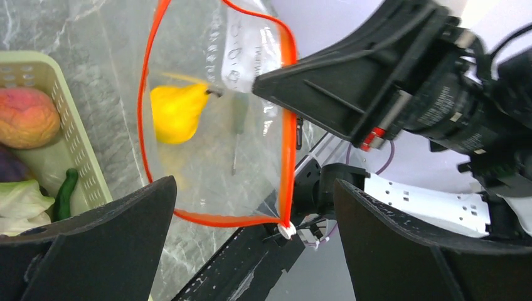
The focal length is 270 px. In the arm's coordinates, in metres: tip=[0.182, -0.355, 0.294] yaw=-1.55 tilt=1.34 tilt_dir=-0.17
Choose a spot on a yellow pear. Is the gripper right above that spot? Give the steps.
Yellow pear: pixel (175, 112)
Where the gripper would land: (126, 225)
Gap right in the image: about 0.004 m
Gap up in the image: about 0.118 m
Image right, in the arm's axes = (cos(yaw), sin(yaw)) = (cos(-1.55), sin(-1.55)) = (0.021, -1.000)
Image up, in the arm's axes = (-sin(yaw), cos(yaw)) = (1.000, 0.021)
Move = gap right * image right + gap up * image up = 0.004 * (0.021, -1.000) + 0.118 * (1.000, 0.021) = (0.118, -0.002) m
New position = tip + move = (0.182, -0.355) + (0.118, -0.002) = (0.300, -0.357) m
Distance to move = sqrt(0.118^2 + (-0.002)^2) = 0.118 m
Lined up (within 0.02 m)? 0.118 >= 0.02, so no
